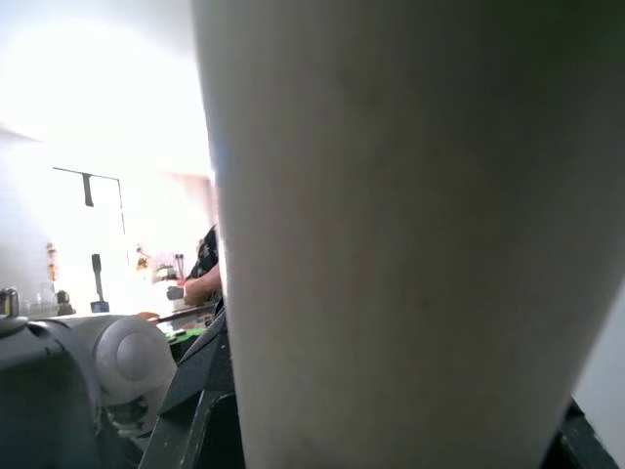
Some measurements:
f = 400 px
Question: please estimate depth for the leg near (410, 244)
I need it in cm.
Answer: It's roughly 4.4 centimeters from the lens.

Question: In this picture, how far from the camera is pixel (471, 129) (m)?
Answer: 0.039 meters or so.

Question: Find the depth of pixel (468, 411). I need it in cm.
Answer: Somewhere near 5.5 centimeters.

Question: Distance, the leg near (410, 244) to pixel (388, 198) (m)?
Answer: That's roughly 0.006 meters.

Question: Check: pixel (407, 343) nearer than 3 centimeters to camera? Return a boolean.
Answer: false

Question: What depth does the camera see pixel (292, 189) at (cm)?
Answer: It's 4.6 centimeters away.

